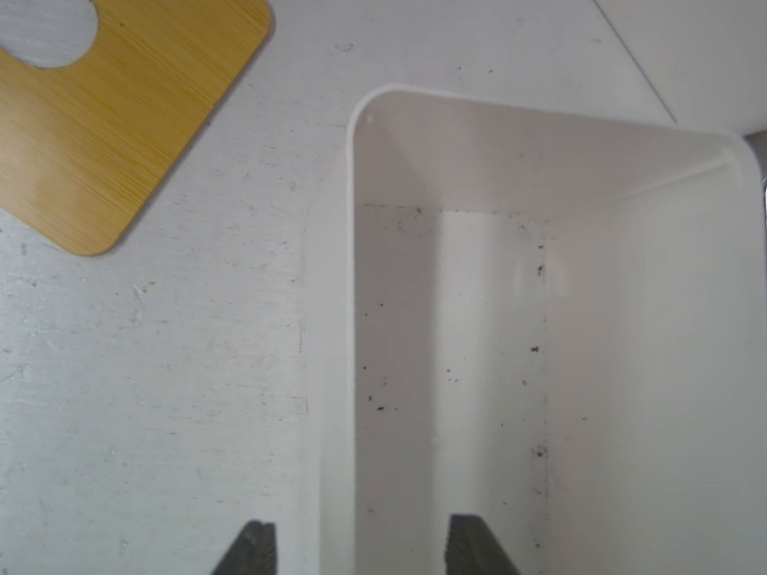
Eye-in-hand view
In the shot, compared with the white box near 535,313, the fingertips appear lower.
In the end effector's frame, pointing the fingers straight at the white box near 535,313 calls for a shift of 100 millimeters right and 22 millimeters down.
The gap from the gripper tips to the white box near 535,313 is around 162 millimeters.
